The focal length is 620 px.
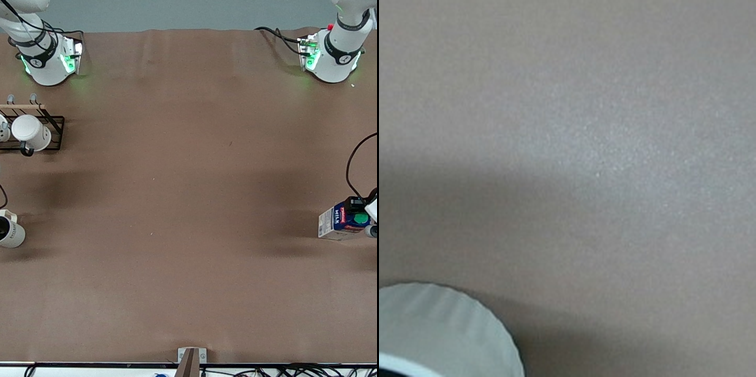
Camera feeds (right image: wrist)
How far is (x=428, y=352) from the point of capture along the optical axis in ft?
0.46

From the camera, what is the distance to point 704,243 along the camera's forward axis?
21.5 cm

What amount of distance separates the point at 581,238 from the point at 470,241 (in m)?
0.04

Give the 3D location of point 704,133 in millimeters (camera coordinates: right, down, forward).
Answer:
(47, -19, 214)

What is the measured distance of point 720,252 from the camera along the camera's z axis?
0.707ft

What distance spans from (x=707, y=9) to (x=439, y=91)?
9.6 centimetres

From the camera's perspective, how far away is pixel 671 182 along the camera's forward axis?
0.21 m

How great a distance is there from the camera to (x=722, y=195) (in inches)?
8.46

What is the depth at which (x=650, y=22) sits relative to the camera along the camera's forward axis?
21.2cm

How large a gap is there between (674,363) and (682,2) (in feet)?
0.41

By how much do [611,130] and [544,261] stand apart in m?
0.05

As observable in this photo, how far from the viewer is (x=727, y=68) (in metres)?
0.21

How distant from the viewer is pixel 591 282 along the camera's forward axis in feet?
0.70

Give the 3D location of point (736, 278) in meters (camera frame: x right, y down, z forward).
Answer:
(0.059, 0.031, 0.216)

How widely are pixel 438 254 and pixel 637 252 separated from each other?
69 mm

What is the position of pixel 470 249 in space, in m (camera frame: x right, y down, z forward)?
(-0.033, 0.021, 0.210)

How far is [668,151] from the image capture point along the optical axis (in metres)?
0.21

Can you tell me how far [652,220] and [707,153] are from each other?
30 millimetres
